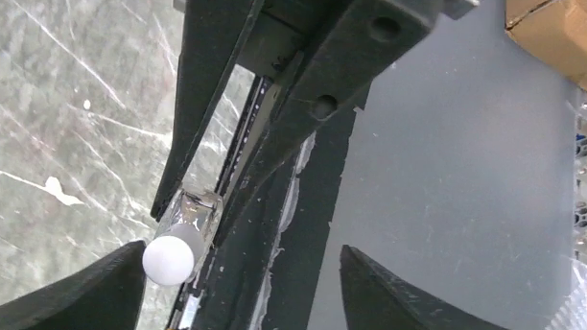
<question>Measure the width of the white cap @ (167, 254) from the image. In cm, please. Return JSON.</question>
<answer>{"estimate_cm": 1.6}</answer>
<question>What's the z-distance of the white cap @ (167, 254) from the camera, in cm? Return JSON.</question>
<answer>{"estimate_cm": 12.5}</answer>
